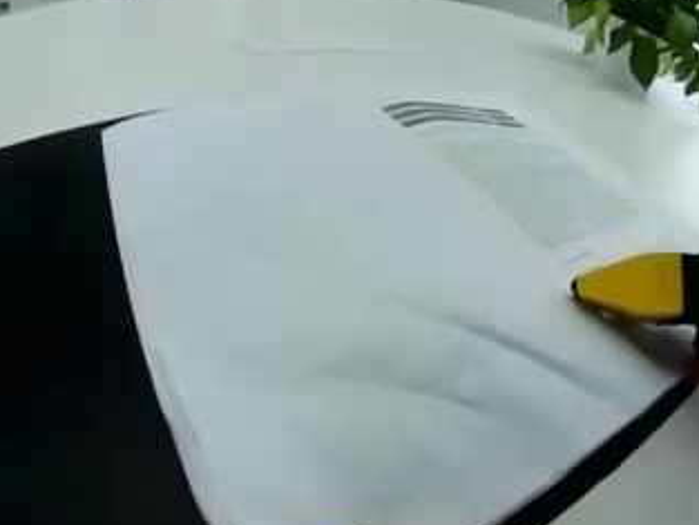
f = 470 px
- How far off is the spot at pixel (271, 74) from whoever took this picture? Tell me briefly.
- The z-distance from the camera to the spot at pixel (271, 74) is 38.4 centimetres.
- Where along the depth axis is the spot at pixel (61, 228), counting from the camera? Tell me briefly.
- From the viewpoint of this photo, the spot at pixel (61, 228) is 19.5 centimetres away.
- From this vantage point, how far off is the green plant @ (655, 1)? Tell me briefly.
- The camera is separated from the green plant @ (655, 1) by 62.3 centimetres.
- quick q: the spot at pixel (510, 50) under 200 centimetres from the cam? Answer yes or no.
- Yes.
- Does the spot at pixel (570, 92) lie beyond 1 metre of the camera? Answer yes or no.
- No.
